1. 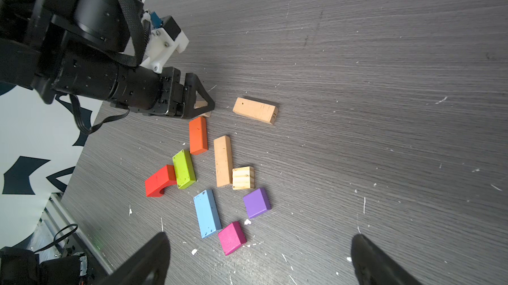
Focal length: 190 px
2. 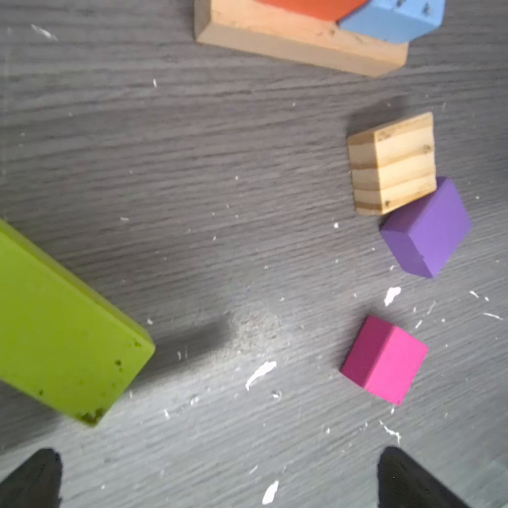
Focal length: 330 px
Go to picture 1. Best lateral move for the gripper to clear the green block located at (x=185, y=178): right.
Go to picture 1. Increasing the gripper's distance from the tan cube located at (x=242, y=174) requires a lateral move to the right.
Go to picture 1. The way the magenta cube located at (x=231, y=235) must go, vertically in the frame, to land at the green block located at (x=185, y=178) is up.
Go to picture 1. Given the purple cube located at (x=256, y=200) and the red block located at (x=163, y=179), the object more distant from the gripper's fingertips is the red block.
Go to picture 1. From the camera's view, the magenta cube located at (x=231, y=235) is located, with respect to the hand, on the left.
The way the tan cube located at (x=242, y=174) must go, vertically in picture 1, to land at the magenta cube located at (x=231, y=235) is down.
